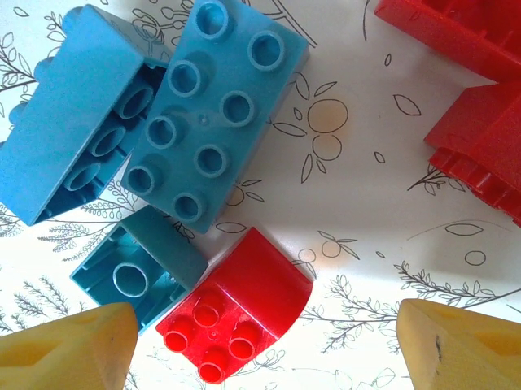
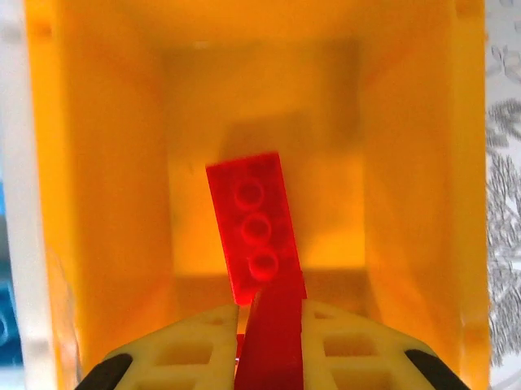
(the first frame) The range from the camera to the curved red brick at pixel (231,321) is 10.7 centimeters.
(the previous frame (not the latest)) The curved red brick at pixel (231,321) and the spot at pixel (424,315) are 5.9 centimeters apart.
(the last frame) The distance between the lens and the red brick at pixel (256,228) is 13.6 centimeters.
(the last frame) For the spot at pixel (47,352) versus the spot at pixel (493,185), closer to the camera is the spot at pixel (47,352).
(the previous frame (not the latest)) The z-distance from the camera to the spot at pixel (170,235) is 11.2 centimeters.
